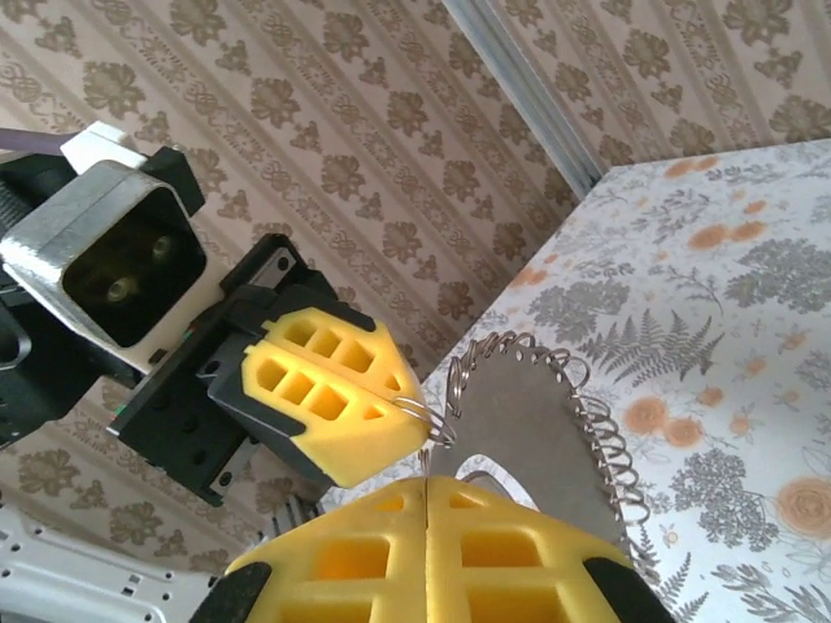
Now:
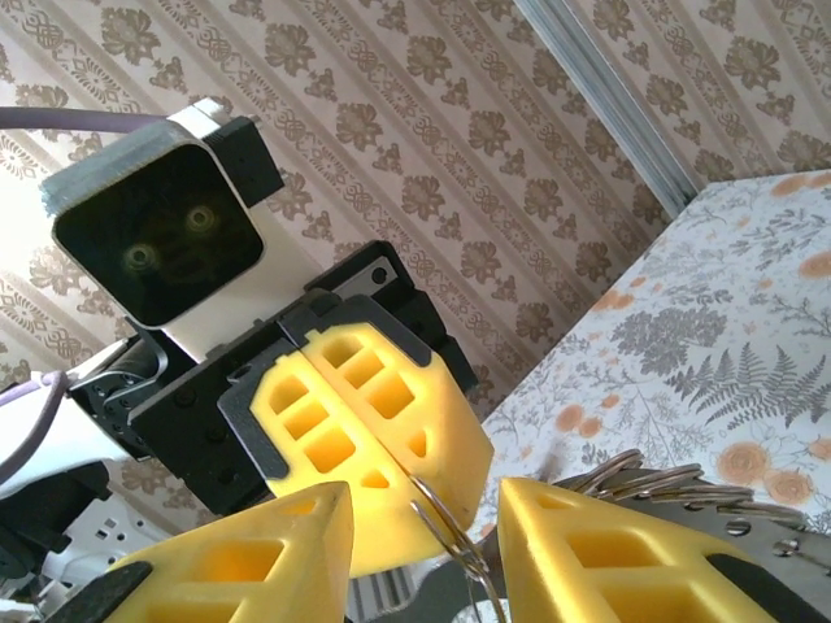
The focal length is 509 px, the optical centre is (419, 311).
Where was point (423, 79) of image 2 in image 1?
[341, 57]
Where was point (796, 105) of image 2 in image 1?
[684, 95]
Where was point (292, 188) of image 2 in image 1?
[206, 165]
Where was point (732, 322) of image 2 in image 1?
[634, 291]
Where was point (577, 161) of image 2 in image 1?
[492, 144]
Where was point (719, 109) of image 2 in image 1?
[620, 97]
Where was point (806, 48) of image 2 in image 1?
[691, 42]
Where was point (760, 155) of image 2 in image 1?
[654, 140]
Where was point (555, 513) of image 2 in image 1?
on the gripper
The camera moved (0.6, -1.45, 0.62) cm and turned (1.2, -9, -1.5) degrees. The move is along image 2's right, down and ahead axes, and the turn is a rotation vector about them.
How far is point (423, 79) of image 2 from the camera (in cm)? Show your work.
Match in image 1: (341, 57)
Lens distortion: small
With the camera's turn undone = (341, 57) rotated by (-1.2, 9, 1.5) degrees = (428, 72)
Shift in y = 72 - 79 = -7 px, too small to triangulate
Depth by eye ~ 73.5 cm
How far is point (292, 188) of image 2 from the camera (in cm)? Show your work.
Match in image 1: (206, 165)
Lens distortion: small
With the camera's turn undone = (206, 165) rotated by (-1.2, 9, 1.5) degrees = (299, 179)
Shift in y = 179 - 188 = -9 px, too small to triangulate
Depth by eye ~ 71.5 cm
